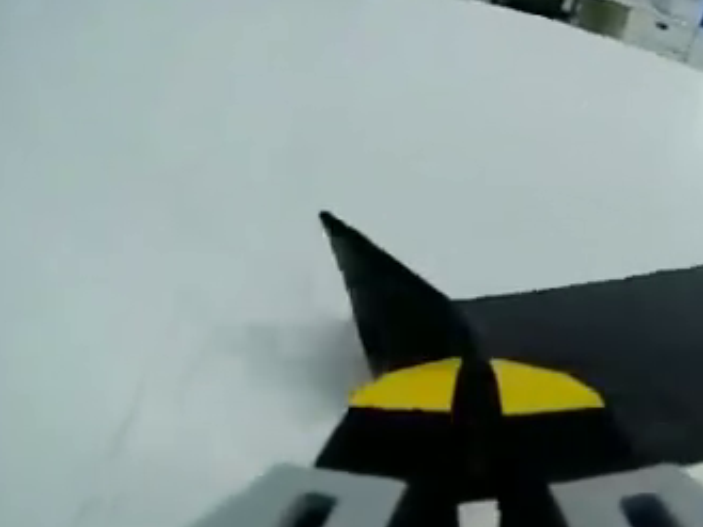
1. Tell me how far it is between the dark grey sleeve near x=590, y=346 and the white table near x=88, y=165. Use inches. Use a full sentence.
In the real scene, the dark grey sleeve near x=590, y=346 and the white table near x=88, y=165 are separated by 13.2 in, point to point.
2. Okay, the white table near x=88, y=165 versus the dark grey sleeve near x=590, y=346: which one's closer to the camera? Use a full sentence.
The white table near x=88, y=165 and the dark grey sleeve near x=590, y=346 differ in depth, and the closer of them is the dark grey sleeve.
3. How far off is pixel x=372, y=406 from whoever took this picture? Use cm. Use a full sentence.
The camera sees pixel x=372, y=406 at a depth of 9.7 cm.
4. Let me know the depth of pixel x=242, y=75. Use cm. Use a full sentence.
The depth of pixel x=242, y=75 is 40.2 cm.
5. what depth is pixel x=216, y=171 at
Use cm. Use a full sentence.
Pixel x=216, y=171 is at a depth of 28.9 cm.
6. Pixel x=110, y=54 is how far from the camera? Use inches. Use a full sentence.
The distance between the lens and pixel x=110, y=54 is 16.8 in.
